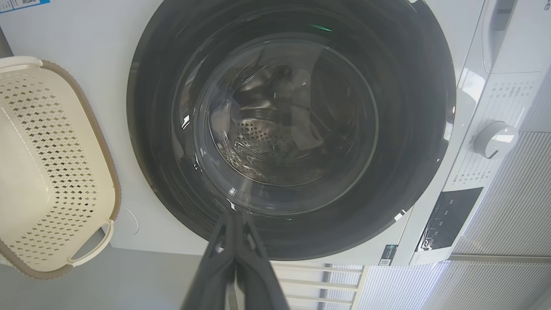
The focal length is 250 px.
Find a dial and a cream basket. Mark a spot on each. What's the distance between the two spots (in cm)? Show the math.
Dial: at (495, 140), depth ~ 32.7 cm
Cream basket: at (21, 193), depth ~ 41.9 cm
Offset in the image plane ~ 74.8 cm
Depth offset = 41.9 - 32.7 = 9.2 cm
Total distance = sqrt(offset in the image plane**2 + depth offset**2) = sqrt(74.8**2 + 9.2**2) = 75.4 cm
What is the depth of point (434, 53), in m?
0.26
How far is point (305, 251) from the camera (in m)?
0.44
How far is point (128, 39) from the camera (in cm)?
33.6
